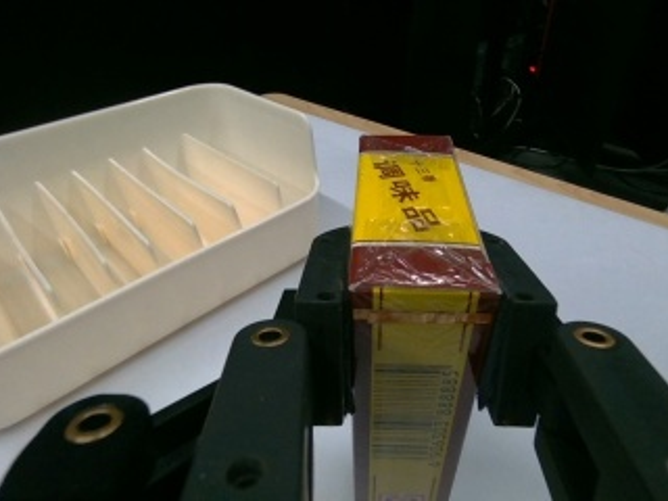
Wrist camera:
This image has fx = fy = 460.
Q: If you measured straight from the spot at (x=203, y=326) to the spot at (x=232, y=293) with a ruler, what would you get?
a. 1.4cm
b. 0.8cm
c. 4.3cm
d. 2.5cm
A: d.
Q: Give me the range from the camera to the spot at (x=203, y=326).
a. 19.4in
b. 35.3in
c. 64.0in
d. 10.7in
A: d.
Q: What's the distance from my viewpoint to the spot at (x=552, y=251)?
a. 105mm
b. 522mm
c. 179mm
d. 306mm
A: d.
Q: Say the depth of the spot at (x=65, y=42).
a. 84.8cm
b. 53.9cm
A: a.
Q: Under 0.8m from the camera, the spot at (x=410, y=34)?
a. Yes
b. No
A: b.
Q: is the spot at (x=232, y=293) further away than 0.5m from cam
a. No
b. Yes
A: a.
